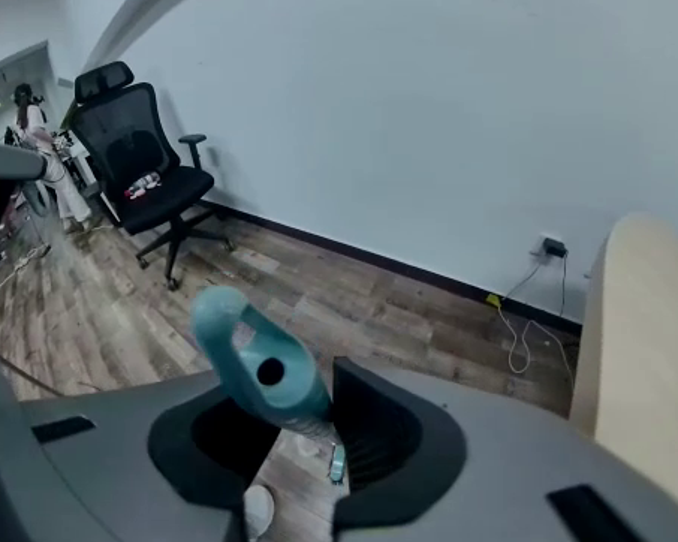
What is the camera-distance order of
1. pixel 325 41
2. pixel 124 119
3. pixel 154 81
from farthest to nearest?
pixel 154 81 → pixel 124 119 → pixel 325 41

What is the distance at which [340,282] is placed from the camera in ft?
3.576

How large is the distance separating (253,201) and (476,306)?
51.90 inches

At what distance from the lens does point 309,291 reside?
1.055 metres

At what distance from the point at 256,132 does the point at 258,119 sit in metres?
0.071

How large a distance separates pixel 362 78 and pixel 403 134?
0.221 meters

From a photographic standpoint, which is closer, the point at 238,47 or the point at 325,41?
the point at 325,41

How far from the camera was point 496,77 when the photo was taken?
1.354 ft

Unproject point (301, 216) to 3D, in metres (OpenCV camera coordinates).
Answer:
(-0.196, -0.288, 1.149)

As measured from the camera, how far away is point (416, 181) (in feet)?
2.463

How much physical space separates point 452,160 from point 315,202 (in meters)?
0.629

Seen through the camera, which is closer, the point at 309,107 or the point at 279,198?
the point at 309,107

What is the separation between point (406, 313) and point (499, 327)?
0.434 meters

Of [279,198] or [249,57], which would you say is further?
[279,198]

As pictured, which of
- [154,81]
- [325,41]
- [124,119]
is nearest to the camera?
[325,41]

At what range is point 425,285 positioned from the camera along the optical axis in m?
1.071

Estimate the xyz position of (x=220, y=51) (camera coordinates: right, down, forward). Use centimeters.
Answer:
(-48.4, -93.1, 61.9)

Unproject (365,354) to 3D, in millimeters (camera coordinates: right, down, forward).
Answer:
(107, 323, 859)

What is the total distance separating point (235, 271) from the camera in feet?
3.735

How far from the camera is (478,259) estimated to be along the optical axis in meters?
0.856

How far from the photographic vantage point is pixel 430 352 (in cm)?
85.6

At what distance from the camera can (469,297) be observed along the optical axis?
3.271 feet

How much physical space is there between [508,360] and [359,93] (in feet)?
3.772
